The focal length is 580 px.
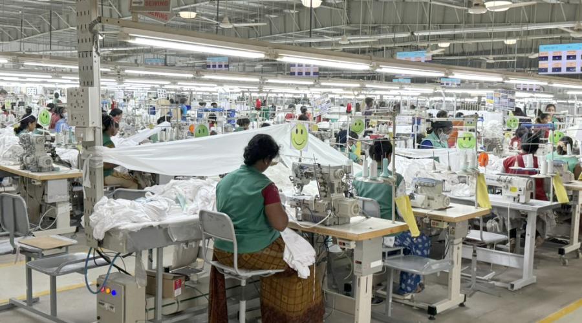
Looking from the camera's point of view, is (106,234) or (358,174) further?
(358,174)

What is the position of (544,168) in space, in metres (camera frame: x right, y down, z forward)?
(2.65, 0.07, 6.10)

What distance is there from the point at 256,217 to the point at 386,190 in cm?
137

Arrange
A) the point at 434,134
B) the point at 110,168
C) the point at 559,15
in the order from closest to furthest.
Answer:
1. the point at 110,168
2. the point at 434,134
3. the point at 559,15

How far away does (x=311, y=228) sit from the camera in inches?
160

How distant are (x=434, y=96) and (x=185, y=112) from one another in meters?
8.93

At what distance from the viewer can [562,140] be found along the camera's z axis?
8.12 meters

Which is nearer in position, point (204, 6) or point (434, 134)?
point (434, 134)

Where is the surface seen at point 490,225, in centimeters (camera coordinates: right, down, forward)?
(207, 67, 605)

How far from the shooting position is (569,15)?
42.4 feet

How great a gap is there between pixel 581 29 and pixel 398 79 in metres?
14.9

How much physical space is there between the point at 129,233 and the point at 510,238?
4.27 metres

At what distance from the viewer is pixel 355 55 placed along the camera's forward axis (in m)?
6.50

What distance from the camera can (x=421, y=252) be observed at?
4.97 m

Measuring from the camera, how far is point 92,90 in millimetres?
3750

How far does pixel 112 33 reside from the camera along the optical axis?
5109 millimetres

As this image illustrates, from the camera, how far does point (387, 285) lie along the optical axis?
179 inches

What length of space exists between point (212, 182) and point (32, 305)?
5.61 feet

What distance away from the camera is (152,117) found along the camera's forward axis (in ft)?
47.9

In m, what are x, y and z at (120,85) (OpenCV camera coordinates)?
(-4.50, -2.01, 15.45)

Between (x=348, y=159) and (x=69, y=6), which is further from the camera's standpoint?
(x=69, y=6)

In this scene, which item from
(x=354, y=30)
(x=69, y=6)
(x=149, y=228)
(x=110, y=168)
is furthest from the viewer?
(x=354, y=30)

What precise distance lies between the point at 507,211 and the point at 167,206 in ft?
11.1
